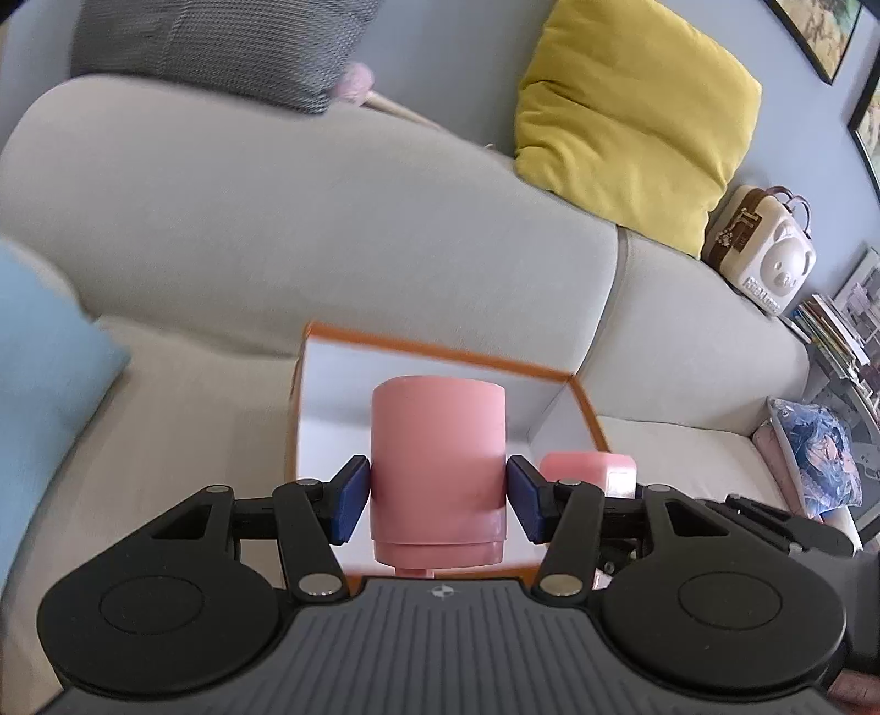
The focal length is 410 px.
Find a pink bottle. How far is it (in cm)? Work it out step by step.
Pixel: (438, 440)
Edge pixels: (370, 476), (504, 476)
Apparent span = 504 - 370 = 134 px
Physical span ~ 4.3 cm
Depth = focal length * physical span / apparent span = 410 * 4.3 / 134 = 13.2 cm
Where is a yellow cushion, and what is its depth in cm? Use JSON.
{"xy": [637, 115], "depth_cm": 46.2}
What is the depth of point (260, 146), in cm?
38.2
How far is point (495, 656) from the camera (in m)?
0.045
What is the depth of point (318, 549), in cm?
7.0
